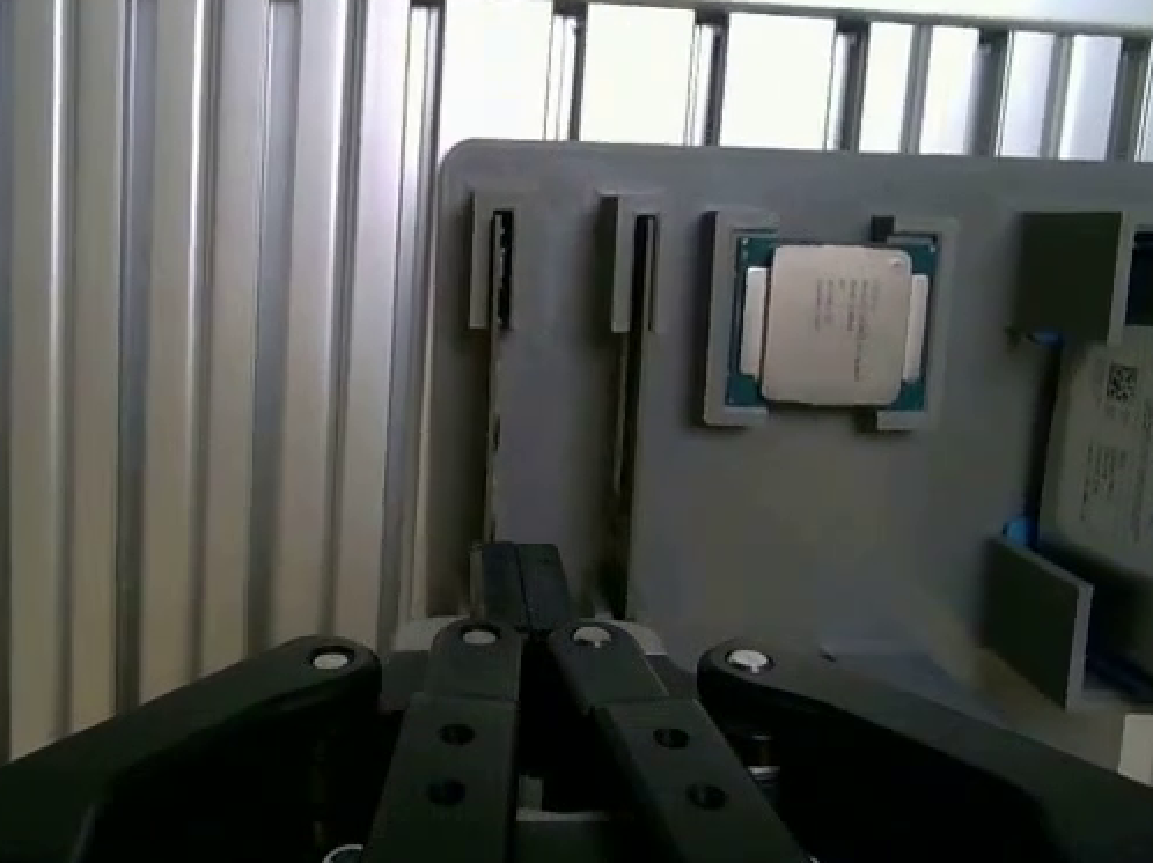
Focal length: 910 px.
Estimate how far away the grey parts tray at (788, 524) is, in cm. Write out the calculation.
Physical span ≈ 17.7 cm
Edges: (429, 393), (1047, 416)
Apparent span = √((1047 − 429)² + (416 − 393)²) = 618 px
Distance from the camera = focal length × physical span ÷ apparent span = 910 × 17.7 ÷ 618 = 26.1 cm
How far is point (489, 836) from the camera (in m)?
0.072
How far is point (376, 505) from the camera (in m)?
0.271
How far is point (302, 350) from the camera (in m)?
0.268
